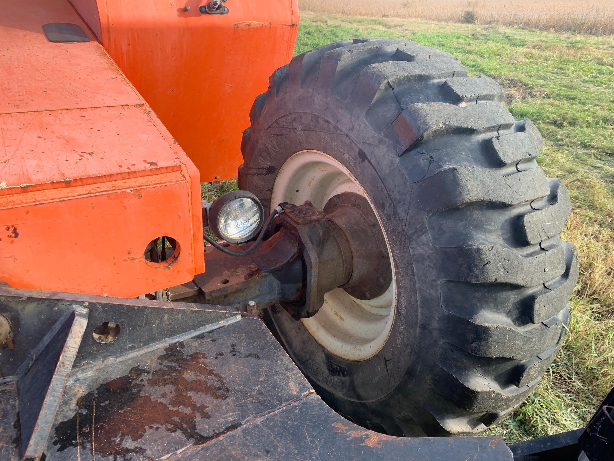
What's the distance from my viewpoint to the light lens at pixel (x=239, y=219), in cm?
roughly 187.7 centimeters

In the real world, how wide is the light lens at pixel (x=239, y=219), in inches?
roughly 4.4 inches

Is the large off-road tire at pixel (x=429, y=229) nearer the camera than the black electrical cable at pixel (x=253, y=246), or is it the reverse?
the large off-road tire

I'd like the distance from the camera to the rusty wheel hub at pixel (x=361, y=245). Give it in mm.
roughly 1939 millimeters

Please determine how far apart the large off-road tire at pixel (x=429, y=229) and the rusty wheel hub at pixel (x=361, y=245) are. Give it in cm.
roughly 35.0 centimeters

